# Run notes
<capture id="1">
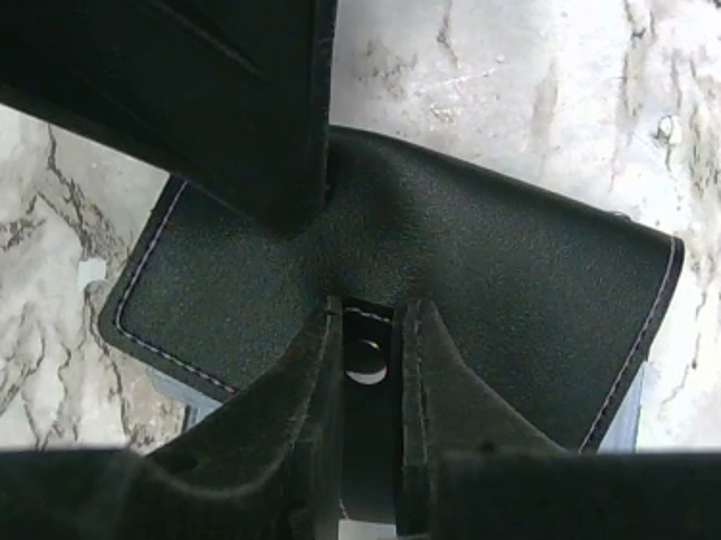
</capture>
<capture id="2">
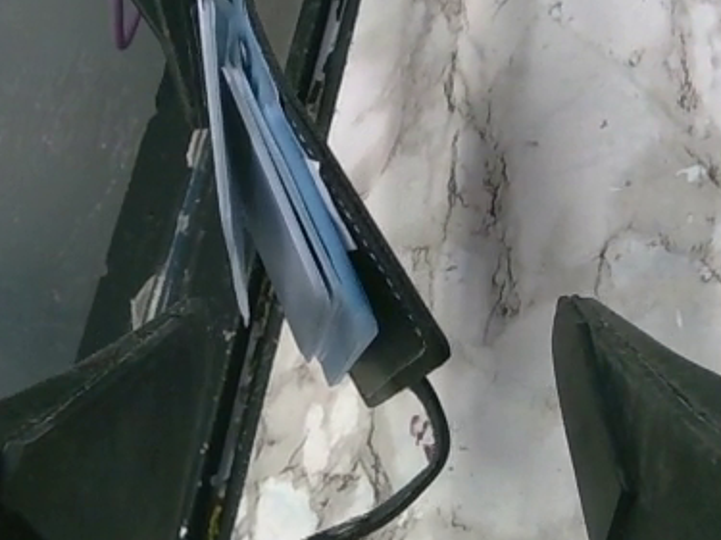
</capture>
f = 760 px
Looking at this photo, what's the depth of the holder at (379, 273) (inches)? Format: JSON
{"estimate_in": 5.6}
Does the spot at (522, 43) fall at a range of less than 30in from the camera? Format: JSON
{"estimate": true}
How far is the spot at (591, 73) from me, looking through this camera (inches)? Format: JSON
{"estimate_in": 10.9}
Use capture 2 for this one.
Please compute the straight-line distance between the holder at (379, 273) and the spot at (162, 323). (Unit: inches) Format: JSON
{"estimate_in": 1.6}
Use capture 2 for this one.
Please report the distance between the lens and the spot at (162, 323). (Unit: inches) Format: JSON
{"estimate_in": 5.3}
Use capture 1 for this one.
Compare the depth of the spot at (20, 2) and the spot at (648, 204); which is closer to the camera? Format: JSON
{"estimate": "spot at (20, 2)"}
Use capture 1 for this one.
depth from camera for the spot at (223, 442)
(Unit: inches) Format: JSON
{"estimate_in": 3.3}
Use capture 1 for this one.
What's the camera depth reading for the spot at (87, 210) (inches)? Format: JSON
{"estimate_in": 7.3}
